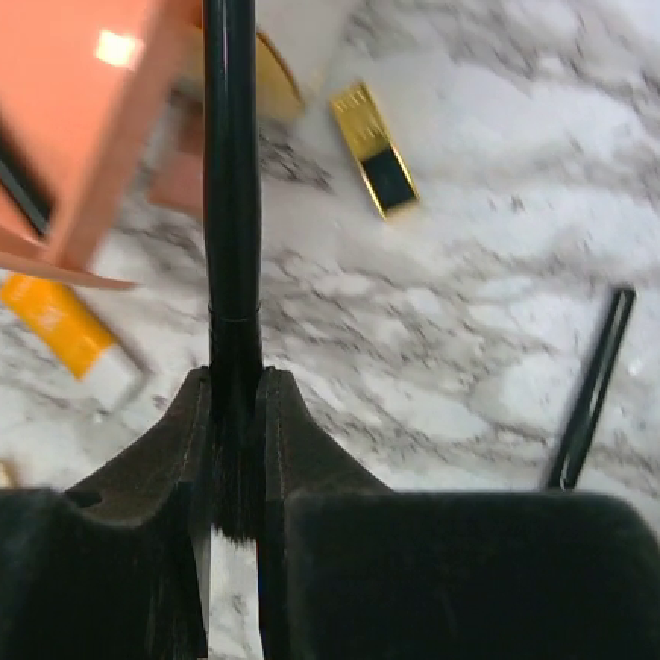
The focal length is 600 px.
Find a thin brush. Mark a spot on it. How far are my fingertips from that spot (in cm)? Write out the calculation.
Where the fingertips would meet: at (249, 382), depth: about 14.9 cm
Thin brush: at (232, 190), depth: about 11.5 cm
Ahead = object depth - fingertip depth = 11.5 - 14.9 = -3.4 cm
Right of the fingertips: about -0.2 cm
Down from the fingertips: about -4.2 cm
Straight-line distance = sqrt(ahead^2 + right^2 + down^2) = sqrt((-3.4)^2 + (-0.2)^2 + (-4.2)^2) = 5.4 cm
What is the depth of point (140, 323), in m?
0.385
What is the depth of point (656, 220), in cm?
31.5
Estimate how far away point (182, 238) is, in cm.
37.7
